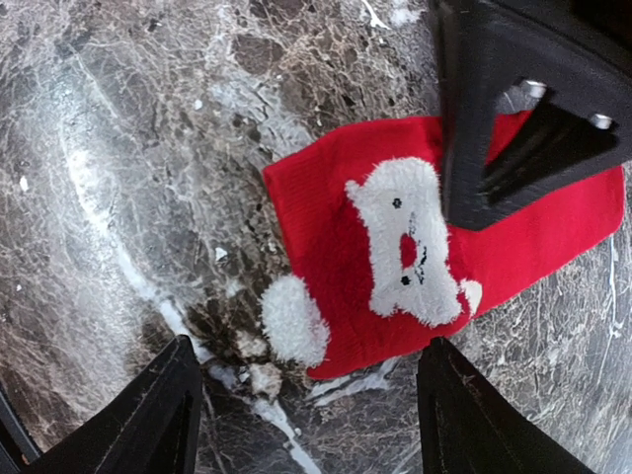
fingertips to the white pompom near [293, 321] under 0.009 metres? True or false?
false

